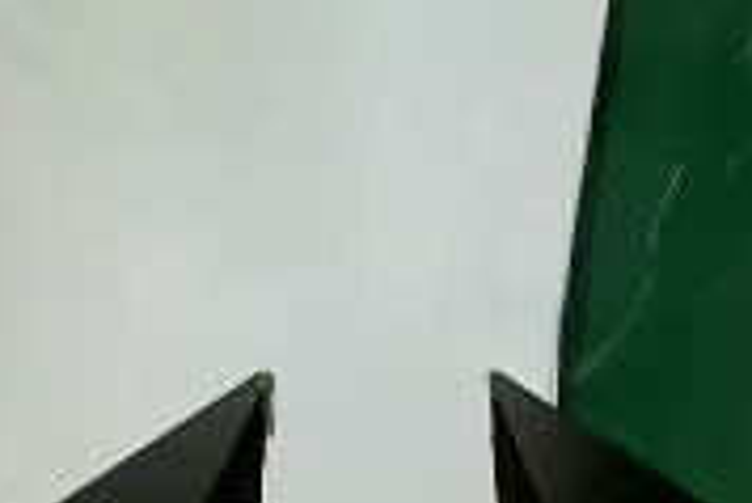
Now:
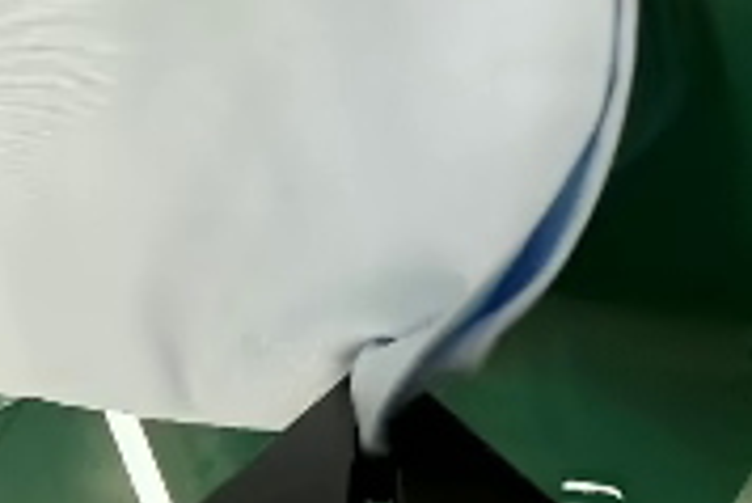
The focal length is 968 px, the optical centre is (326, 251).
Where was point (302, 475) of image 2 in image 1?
on the gripper
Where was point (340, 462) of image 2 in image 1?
on the gripper
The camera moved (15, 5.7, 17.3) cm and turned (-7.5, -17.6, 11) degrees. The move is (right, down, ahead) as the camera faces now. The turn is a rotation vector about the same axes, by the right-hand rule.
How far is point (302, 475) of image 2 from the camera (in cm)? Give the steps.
Same point in image 1: it moves with the camera, so can't triangulate
Estimated depth ≈ 12.4 cm
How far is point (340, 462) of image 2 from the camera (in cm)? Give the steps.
Same point in image 1: it moves with the camera, so can't triangulate
Estimated depth ≈ 13.0 cm
